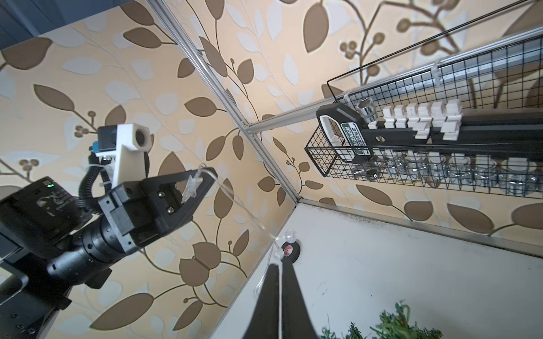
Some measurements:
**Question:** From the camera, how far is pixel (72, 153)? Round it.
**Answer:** 53 centimetres.

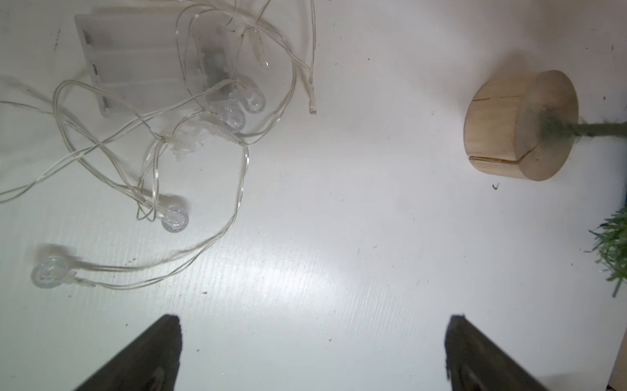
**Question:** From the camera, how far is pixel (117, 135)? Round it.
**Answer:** 17 centimetres.

